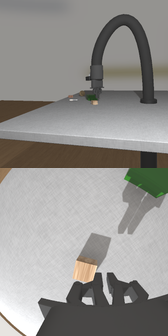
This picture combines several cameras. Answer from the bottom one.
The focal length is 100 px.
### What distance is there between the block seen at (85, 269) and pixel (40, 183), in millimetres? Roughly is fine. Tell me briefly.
Close to 148 millimeters.

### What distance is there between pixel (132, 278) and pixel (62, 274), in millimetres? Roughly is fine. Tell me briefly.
Close to 110 millimeters.

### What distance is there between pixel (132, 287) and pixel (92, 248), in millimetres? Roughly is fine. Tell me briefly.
Close to 77 millimeters.

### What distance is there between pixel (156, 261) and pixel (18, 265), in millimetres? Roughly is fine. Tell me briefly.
Close to 246 millimeters.

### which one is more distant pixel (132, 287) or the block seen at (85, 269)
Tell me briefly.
The block seen at (85, 269) is the more distant one.

